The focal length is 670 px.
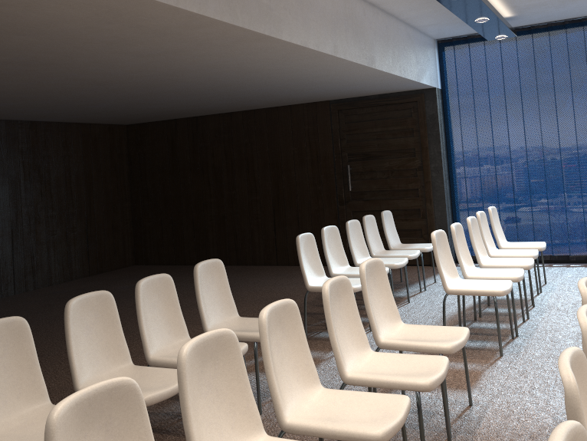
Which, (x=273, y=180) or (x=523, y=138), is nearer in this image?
(x=523, y=138)

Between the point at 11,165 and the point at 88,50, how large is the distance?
5203 mm

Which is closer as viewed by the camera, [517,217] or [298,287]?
[298,287]

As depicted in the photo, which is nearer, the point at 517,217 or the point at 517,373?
the point at 517,373

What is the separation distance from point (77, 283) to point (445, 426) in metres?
7.37

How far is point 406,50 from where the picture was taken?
316 inches

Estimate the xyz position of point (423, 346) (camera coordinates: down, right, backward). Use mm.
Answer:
(677, 706, -3834)

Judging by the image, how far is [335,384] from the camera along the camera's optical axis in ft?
15.6

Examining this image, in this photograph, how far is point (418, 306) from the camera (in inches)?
278

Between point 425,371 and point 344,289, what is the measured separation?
0.58 metres

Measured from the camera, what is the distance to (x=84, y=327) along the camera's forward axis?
356 centimetres

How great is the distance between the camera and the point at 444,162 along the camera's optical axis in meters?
9.42

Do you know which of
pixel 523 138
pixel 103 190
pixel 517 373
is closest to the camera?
pixel 517 373

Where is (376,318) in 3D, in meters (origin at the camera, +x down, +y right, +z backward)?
(0.57, 0.49, -4.10)

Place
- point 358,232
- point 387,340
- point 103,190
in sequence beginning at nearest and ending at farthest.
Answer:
point 387,340 → point 358,232 → point 103,190

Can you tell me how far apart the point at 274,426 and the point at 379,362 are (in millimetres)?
866

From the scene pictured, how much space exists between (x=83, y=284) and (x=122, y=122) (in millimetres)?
2789

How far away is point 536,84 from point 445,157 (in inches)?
60.3

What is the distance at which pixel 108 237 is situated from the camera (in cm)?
1117

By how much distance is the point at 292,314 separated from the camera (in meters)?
3.13

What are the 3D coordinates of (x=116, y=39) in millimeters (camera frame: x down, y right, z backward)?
(-1247, -1224, -4492)

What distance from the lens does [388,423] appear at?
2746 mm

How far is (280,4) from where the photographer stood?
16.3 feet
